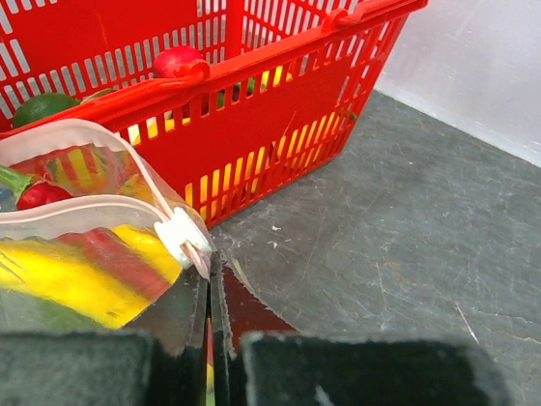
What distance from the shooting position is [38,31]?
1.489ft

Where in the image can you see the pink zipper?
[48, 206]

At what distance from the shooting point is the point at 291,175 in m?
0.54

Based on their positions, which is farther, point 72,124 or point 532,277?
point 532,277

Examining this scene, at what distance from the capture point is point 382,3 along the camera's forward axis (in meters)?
0.39

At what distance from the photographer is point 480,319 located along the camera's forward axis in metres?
0.46

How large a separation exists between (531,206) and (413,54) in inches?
11.22

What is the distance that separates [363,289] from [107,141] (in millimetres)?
349

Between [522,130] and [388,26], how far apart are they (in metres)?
0.33

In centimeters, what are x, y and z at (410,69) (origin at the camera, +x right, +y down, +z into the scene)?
(22.1, -21.5, 70.9)

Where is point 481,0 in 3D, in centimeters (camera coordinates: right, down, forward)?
(27.9, -27.1, 60.3)

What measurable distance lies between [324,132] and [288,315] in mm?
218

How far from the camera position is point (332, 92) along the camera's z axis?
45.2 cm

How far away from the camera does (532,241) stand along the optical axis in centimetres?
54.3

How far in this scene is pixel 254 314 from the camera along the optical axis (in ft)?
0.28

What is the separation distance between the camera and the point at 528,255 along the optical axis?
0.53 m

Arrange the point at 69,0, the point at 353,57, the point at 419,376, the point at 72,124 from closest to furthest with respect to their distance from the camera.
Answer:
the point at 419,376
the point at 72,124
the point at 353,57
the point at 69,0

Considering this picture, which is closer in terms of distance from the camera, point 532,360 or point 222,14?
point 532,360
